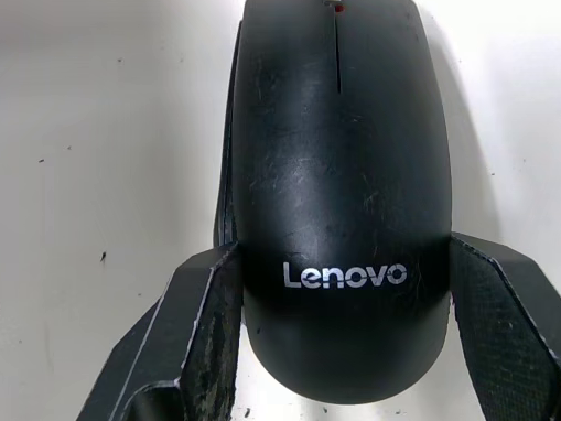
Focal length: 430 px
For this photo, is the surface at (249, 41) or the glossy black mouse cover located at (340, 161) closer to the camera?
Answer:
The glossy black mouse cover located at (340, 161).
What distance is the surface at (433, 149) from the camera at?
Answer:
9.9 centimeters.
How far from the camera would you say the surface at (316, 284) is?
Answer:
8.5 centimeters.
Depth to the surface at (538, 211), please.
Answer:
12.8 centimeters.
Report the depth value at the surface at (254, 228).
Answer:
9.5 centimeters.
Less than 7 centimeters from the camera: is that where the surface at (403, 129) is? Reply YES or NO.
Answer:
NO.
Along the viewing direction, how far away is the surface at (23, 266)?
Answer:
12.5 centimeters.
How far apart are the glossy black mouse cover located at (340, 161) and the surface at (23, 266) in real space, point to point?
Answer:
9.6 centimeters.
